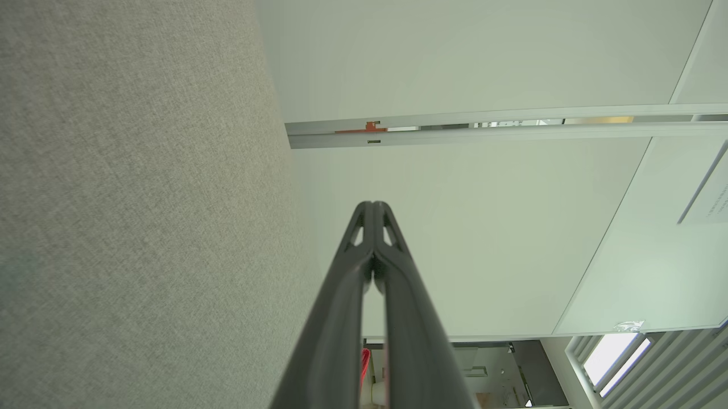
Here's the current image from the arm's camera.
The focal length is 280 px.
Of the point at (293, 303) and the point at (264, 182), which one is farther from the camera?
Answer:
the point at (293, 303)
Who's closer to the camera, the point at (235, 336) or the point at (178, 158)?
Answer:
the point at (178, 158)
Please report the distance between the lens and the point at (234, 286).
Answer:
10.1 inches
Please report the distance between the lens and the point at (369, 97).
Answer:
27.2 inches
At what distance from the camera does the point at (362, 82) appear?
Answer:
26.4 inches
